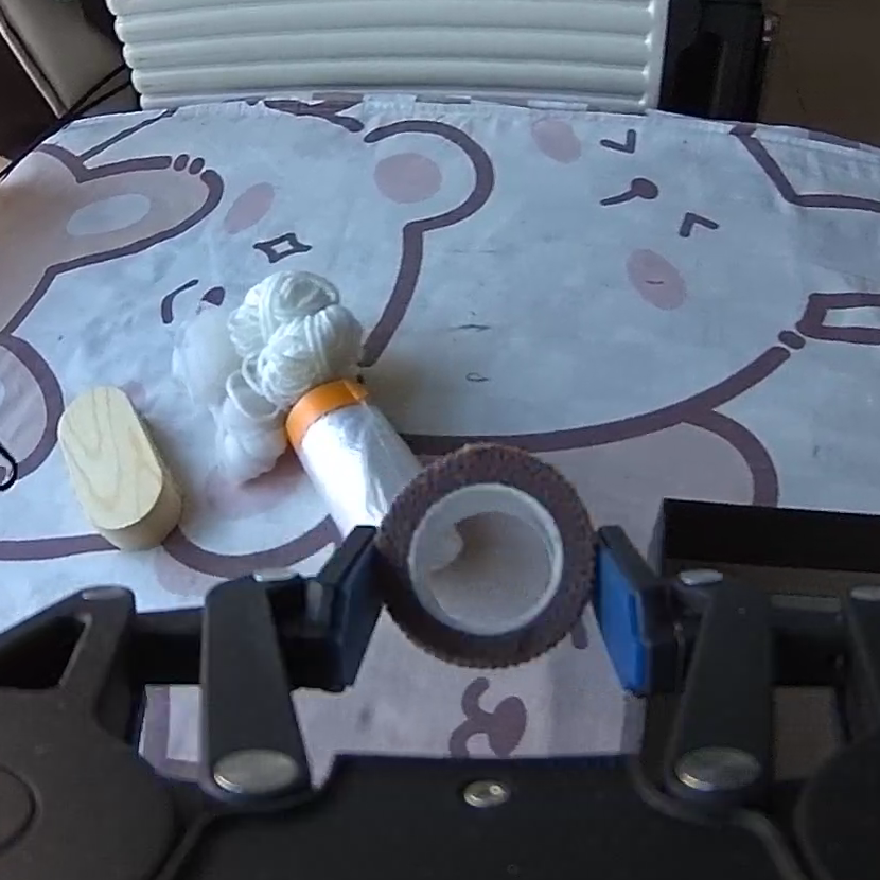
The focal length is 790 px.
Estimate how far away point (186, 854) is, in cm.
4.6
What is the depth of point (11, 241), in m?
0.503
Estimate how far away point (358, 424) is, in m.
0.329
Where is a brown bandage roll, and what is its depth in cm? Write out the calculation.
Position in the image: (515, 593)
Edge pixels: (388, 608), (586, 509)
Apparent size = sqrt((586 - 388)^2 + (608 - 509)^2) = 221 px
True size: about 3.6 cm
Depth = focal length * true size / apparent size = 790 * 3.6 / 221 = 12.9 cm
